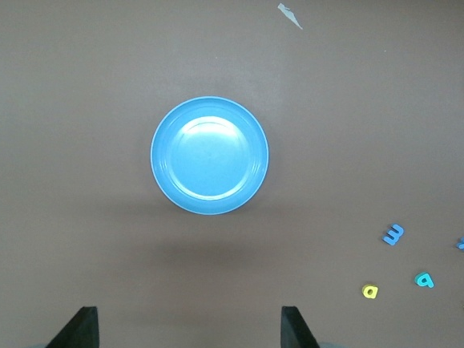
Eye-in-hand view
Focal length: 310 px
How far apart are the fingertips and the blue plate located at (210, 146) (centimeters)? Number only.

39.8

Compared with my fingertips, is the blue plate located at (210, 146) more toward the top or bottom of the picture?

top

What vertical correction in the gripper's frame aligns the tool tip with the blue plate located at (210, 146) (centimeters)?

11.4 up

